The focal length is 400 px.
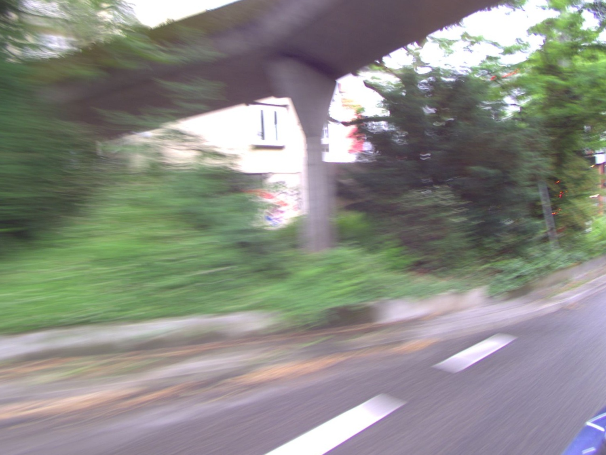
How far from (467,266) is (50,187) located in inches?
303

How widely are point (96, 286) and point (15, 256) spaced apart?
131cm

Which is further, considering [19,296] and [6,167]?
[6,167]

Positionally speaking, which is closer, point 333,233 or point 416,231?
point 416,231

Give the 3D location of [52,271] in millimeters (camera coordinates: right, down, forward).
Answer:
(-2679, 450, 4125)

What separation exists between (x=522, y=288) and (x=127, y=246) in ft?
23.0

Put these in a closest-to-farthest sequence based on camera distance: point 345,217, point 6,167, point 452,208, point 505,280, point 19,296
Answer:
point 19,296, point 6,167, point 505,280, point 452,208, point 345,217

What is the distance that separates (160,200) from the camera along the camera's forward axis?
5.08 meters

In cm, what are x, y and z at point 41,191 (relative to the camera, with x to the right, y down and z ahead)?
(-349, -46, 513)

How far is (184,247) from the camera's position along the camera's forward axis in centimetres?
469

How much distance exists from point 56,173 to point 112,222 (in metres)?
2.23

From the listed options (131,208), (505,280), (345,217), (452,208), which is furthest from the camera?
(345,217)

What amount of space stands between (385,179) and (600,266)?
7.04 m

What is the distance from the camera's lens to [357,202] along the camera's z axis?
10.1 meters

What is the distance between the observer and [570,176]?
35.2 ft

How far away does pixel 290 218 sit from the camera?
33.0 ft

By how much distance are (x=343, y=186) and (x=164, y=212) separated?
5487mm

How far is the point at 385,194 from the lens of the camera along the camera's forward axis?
8487 millimetres

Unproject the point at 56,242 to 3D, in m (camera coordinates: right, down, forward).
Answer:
(-3.12, 0.18, 4.90)

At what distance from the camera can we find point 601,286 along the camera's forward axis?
886 centimetres

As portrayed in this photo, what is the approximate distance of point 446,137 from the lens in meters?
10.4

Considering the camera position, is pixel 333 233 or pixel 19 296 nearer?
pixel 19 296

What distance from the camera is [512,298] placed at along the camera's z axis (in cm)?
751
